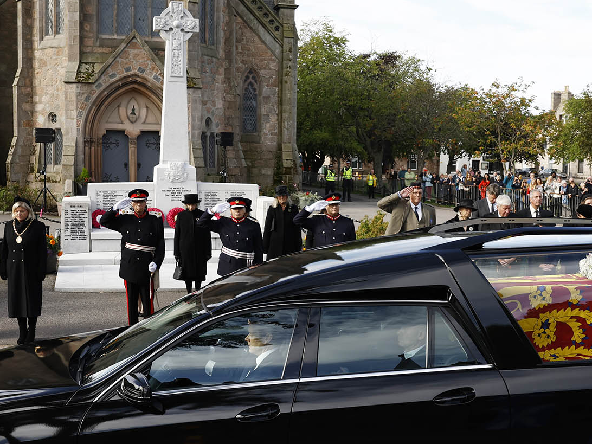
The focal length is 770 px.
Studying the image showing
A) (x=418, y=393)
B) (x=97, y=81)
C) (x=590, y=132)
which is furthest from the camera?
(x=590, y=132)

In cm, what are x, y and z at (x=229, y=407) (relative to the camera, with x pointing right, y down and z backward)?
(-35, 100, -411)

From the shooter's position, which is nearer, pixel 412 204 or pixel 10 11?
pixel 412 204

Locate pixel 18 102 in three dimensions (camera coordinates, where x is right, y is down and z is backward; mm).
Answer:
(-10486, -4496, -29651)

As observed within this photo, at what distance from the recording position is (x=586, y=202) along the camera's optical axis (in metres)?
11.2

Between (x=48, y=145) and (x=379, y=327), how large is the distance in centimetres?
2675

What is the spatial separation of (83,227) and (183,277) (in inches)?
294

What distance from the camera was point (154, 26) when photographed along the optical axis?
18384 millimetres

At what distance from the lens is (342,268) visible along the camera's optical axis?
4472 millimetres

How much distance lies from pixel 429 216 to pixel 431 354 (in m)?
7.80

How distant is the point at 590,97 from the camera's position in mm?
61219

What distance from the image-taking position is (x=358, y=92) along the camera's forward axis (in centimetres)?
4968

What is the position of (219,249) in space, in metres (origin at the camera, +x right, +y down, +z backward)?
(-1.78, 0.65, -18.13)

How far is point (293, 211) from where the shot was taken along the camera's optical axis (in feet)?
38.0

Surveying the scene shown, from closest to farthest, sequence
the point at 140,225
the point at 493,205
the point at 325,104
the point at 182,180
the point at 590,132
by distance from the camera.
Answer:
1. the point at 140,225
2. the point at 493,205
3. the point at 182,180
4. the point at 325,104
5. the point at 590,132

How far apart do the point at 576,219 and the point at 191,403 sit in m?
3.11

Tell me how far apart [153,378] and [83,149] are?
2571cm

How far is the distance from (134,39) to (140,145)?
4004 mm

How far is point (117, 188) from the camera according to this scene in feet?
59.2

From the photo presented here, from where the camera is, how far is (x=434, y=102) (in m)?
50.5

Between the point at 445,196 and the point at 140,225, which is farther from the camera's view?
the point at 445,196

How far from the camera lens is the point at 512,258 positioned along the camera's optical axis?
4.60 meters
